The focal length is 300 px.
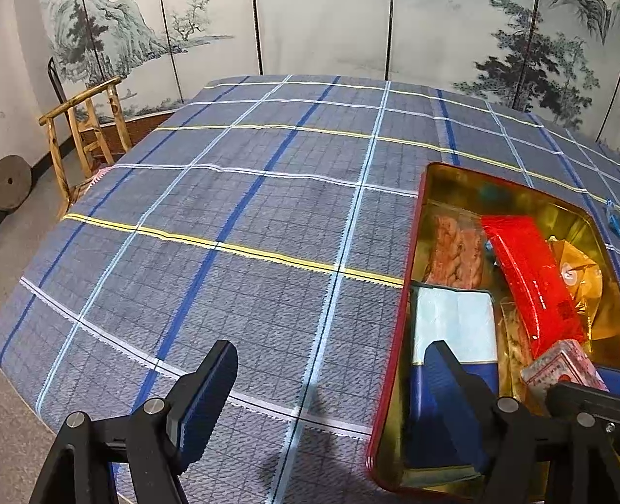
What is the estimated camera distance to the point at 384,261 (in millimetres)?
225

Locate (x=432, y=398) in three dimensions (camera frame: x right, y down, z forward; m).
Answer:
(0.063, 0.077, 0.135)

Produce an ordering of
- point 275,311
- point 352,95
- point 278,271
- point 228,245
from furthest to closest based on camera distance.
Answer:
point 352,95 > point 228,245 > point 278,271 > point 275,311

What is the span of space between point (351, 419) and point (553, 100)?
4.145 feet

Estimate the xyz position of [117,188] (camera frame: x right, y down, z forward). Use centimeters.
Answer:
(-25.1, -8.5, 32.7)

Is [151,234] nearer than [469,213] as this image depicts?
No

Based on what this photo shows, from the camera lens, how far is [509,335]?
166mm

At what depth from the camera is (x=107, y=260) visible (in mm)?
245

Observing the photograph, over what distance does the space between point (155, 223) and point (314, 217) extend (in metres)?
0.158

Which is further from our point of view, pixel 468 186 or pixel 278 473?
pixel 468 186

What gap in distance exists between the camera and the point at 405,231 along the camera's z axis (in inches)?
9.63

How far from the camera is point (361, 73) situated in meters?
0.960

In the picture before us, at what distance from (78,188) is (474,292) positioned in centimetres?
138.3

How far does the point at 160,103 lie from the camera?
4.235ft

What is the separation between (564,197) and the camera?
0.276 metres

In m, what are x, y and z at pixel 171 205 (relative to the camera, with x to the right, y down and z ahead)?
(-0.145, -0.049, 0.288)

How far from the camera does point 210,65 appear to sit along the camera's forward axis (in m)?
1.076

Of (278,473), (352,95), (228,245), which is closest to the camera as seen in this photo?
(278,473)

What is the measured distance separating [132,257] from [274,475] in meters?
0.217

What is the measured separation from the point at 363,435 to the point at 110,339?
0.195 meters

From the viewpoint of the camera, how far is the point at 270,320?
19.7cm

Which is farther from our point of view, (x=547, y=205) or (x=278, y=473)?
(x=547, y=205)

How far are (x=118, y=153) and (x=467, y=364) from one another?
162.0 cm
